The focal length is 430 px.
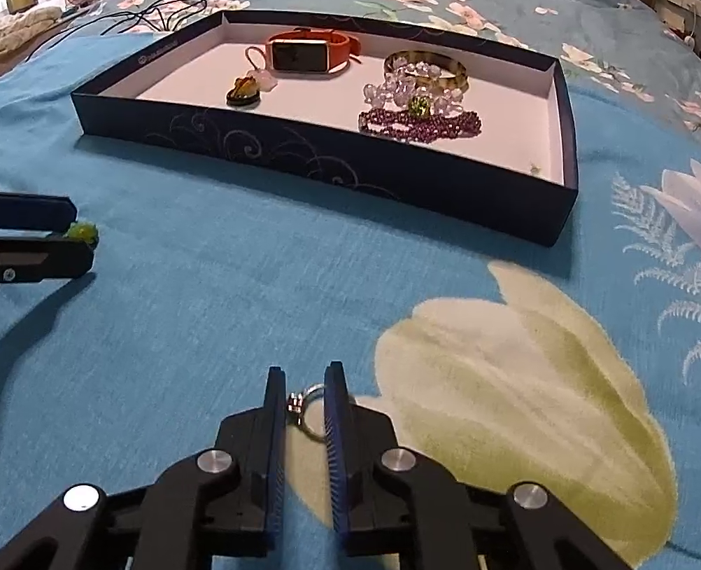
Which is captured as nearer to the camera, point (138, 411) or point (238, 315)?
point (138, 411)

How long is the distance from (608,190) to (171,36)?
33.1 cm

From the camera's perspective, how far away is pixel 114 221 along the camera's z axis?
18.0 cm

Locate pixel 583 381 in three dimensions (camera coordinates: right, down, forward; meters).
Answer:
(0.083, 0.034, 0.133)

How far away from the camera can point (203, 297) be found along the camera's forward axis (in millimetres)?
154

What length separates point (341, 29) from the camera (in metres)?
0.31

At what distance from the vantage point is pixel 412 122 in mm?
234

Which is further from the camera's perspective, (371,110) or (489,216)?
(371,110)

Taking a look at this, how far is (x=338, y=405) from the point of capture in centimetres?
10.0

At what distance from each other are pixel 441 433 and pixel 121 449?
9.9 cm

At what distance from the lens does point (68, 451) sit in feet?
0.36

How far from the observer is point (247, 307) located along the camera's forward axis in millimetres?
152

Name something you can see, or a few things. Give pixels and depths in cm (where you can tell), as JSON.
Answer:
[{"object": "dark blue tray", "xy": [334, 171], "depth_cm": 19.2}, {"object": "small silver ring", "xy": [310, 406]}]

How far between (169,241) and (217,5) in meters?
0.92

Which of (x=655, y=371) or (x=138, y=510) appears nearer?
(x=138, y=510)

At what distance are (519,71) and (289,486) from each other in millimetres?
308

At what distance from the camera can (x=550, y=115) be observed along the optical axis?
0.25 metres

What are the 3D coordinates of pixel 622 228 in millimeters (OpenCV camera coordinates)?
(140, -27, 187)
